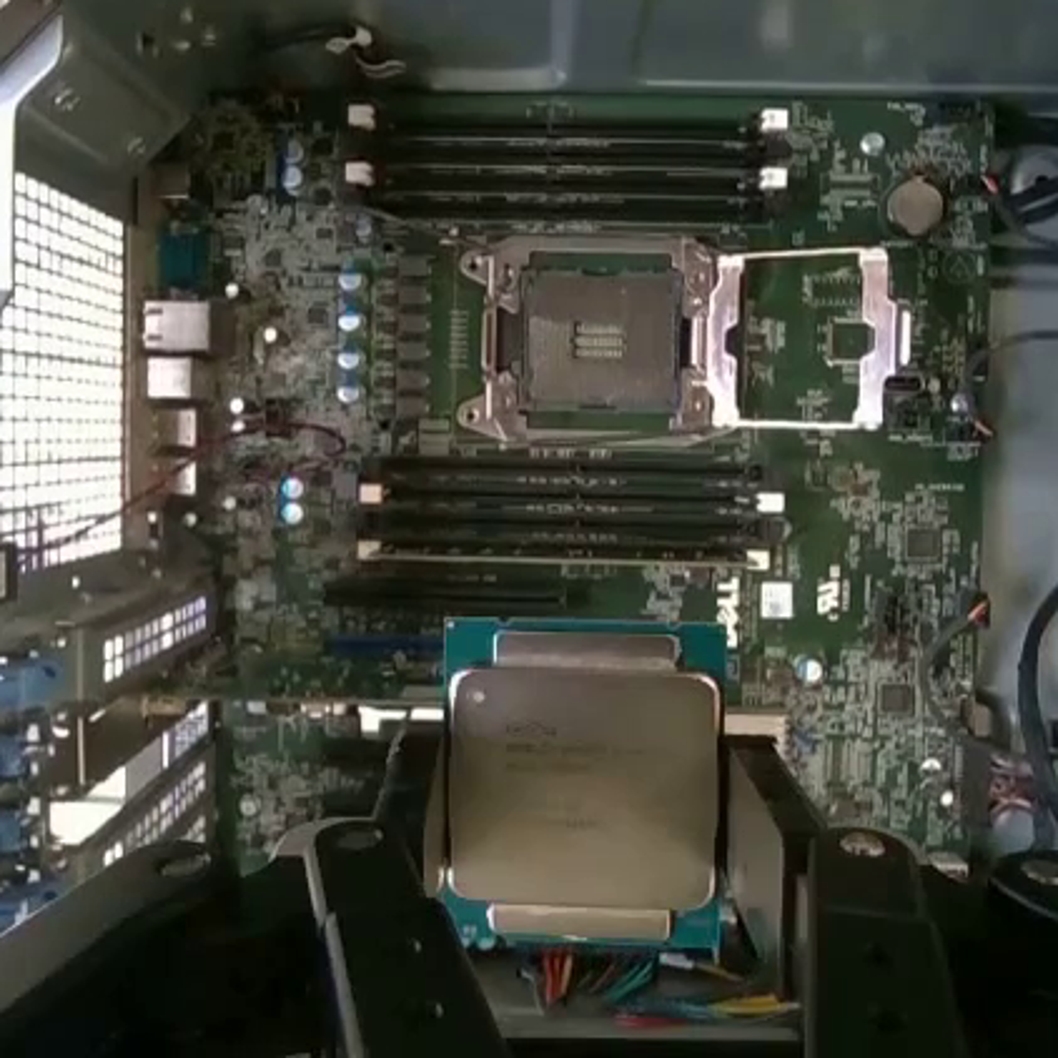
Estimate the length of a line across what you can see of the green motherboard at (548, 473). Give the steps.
Actual size ~ 28.4 cm
Edges: (217, 479), (980, 466)
Apparent size = sqrt((980 - 217)**2 + (479 - 466)**2) = 763 px
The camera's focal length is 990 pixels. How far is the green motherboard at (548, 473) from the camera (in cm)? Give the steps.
Distance from the camera = focal length * actual size / apparent size = 990 * 28.4 / 763 = 36.8 cm
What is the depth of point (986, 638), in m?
0.384
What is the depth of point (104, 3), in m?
0.254
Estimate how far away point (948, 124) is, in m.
0.362
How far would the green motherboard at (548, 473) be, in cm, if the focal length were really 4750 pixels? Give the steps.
Distance from the camera = focal length * actual size / apparent size = 4750 * 28.4 / 763 = 176.8 cm
